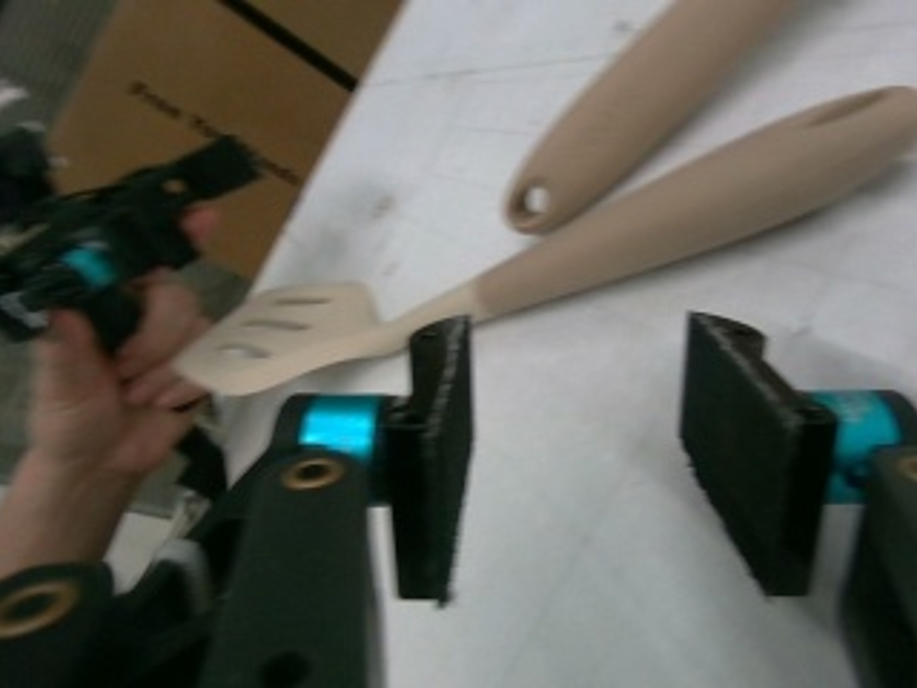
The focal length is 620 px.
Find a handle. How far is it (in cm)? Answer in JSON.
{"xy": [640, 98], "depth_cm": 15.3}
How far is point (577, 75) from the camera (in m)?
0.218
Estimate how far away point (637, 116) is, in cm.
15.5
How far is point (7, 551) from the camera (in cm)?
32.2
